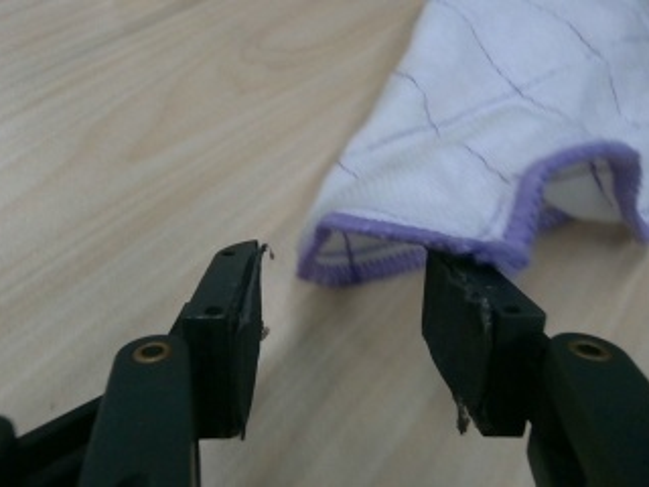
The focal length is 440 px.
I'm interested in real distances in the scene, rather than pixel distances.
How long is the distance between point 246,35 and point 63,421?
198 mm

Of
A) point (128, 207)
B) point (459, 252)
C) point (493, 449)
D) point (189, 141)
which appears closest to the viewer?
point (459, 252)

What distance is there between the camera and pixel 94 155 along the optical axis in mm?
161

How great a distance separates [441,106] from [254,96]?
3.09 inches

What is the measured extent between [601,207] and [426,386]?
96 millimetres

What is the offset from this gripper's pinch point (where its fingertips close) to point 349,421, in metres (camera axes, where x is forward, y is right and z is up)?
(0.008, 0.001, -0.041)

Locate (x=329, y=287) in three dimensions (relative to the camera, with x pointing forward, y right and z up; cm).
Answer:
(14.4, 0.2, -1.4)

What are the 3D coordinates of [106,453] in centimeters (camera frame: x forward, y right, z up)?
(5.0, -2.5, -2.4)

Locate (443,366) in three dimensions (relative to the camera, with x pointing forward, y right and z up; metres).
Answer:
(0.090, 0.024, -0.025)

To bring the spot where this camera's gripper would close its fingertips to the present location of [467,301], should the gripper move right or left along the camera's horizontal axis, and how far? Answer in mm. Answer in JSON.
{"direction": "right", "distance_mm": 20}

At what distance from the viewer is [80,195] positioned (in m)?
0.150

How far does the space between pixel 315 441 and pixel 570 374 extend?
0.247 ft

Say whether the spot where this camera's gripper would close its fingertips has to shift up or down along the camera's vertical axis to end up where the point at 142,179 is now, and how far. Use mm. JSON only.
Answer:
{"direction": "up", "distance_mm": 31}

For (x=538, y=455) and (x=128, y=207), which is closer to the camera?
(x=538, y=455)

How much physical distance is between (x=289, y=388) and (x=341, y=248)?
0.164 ft

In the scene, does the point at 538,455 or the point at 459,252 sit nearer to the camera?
the point at 538,455

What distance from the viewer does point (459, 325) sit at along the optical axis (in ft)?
0.273

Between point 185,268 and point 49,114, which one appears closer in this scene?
point 185,268

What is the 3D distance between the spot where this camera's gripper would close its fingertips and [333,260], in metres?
0.035

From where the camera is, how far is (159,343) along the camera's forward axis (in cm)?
7.0

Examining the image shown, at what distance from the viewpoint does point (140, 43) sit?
20.1cm

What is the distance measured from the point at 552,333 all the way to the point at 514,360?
0.279ft

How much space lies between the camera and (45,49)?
7.50 inches

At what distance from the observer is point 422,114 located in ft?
0.574

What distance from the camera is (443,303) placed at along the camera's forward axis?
90 millimetres

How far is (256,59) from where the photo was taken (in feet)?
0.670

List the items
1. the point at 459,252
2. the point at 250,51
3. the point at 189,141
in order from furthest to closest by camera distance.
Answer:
the point at 250,51, the point at 189,141, the point at 459,252
